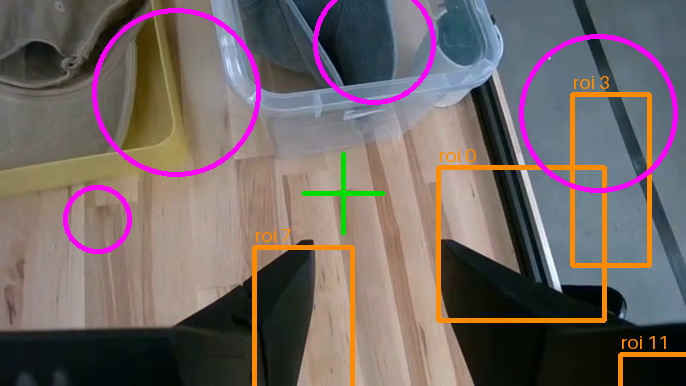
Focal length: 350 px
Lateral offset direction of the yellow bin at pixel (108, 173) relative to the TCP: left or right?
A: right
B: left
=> B
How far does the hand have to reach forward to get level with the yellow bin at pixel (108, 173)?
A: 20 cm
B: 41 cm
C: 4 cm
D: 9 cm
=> A
